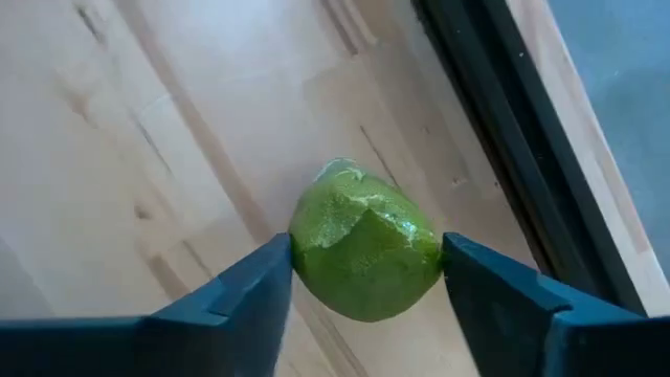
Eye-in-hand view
Verify: width of the green fruit at (363, 246) > 1 inch? yes
Estimate the distance from the camera to the dark frame rail at (523, 137). In inches, please. Leave out the unit. 4.4
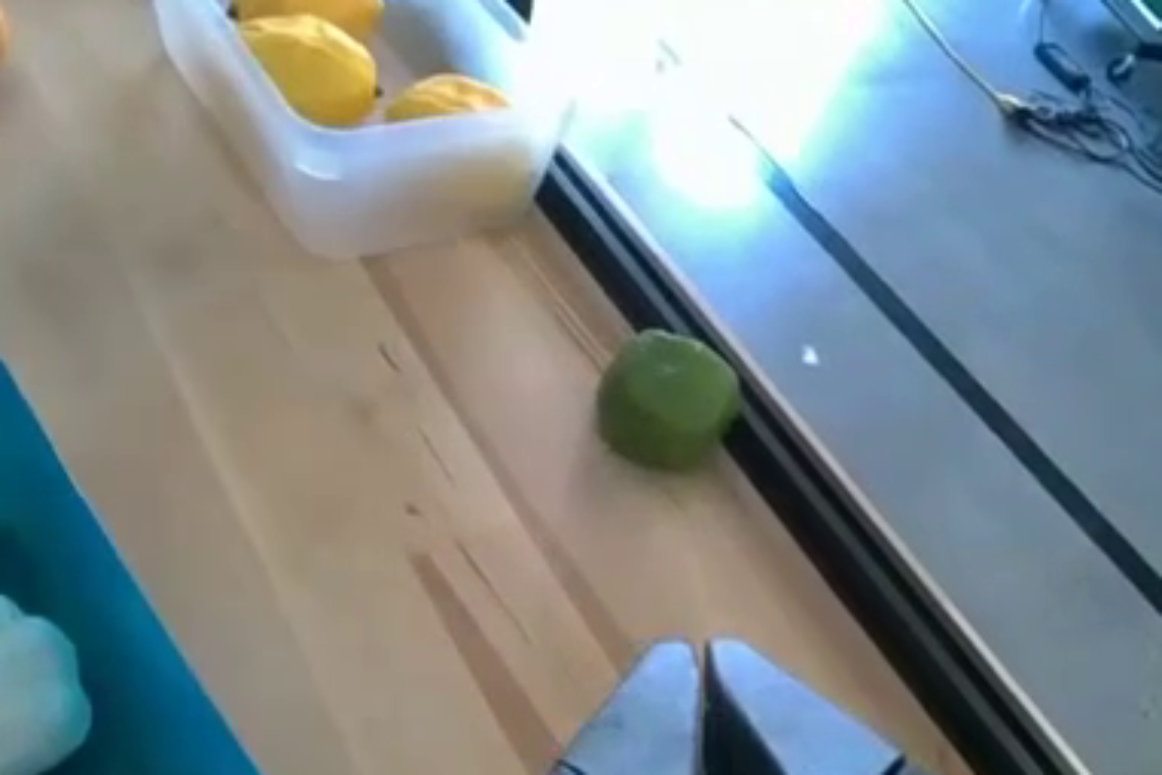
Estimate the distance from the camera to the green fruit at (669, 398). In inches, please. Leave out the unit. 14.2
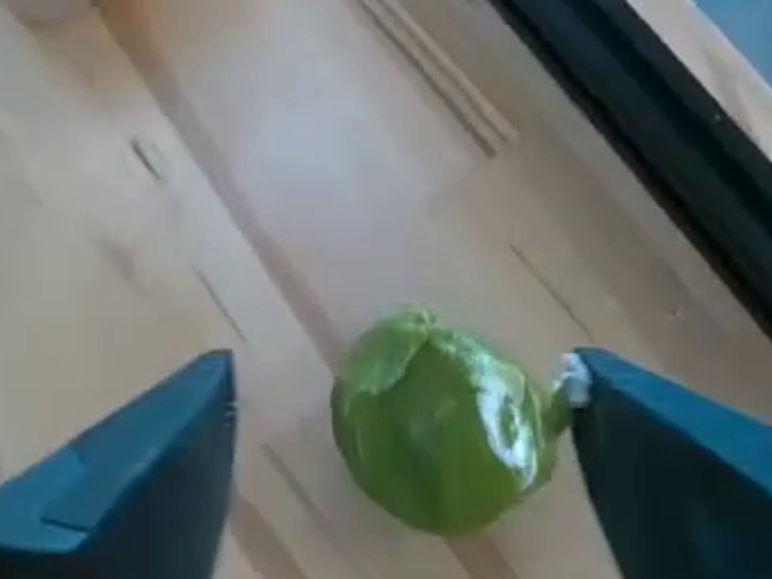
Estimate the distance from the camera to the green fruit at (442, 420). In inches, please. Leave out the unit. 5.8
